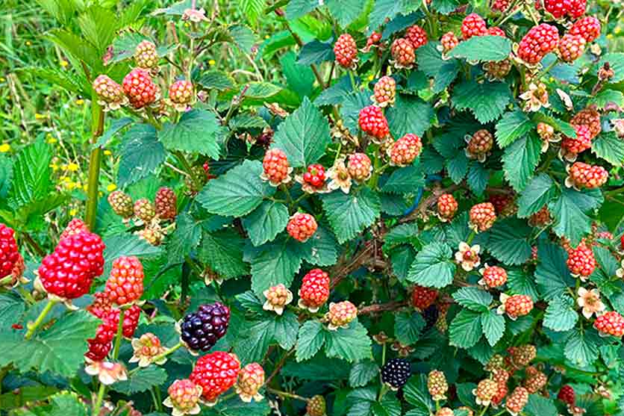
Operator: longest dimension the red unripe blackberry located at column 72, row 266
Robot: I make the red unripe blackberry located at column 72, row 266 about 2.7 cm.
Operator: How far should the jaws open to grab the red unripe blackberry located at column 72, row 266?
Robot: 1.8 cm
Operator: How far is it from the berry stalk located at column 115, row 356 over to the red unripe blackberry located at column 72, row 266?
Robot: Roughly 5.6 cm in a straight line.
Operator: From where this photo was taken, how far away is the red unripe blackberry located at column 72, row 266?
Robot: 33.2 cm or so.
